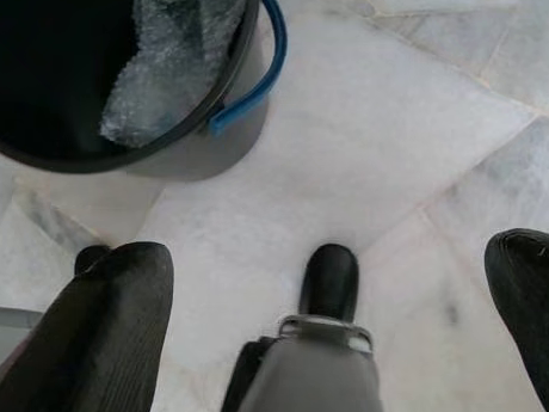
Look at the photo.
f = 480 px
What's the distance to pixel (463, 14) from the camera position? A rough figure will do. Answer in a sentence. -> The depth is 619 mm.
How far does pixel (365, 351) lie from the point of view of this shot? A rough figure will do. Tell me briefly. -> Maybe 270 mm.
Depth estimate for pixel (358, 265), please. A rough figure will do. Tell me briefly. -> 634 mm, roughly.
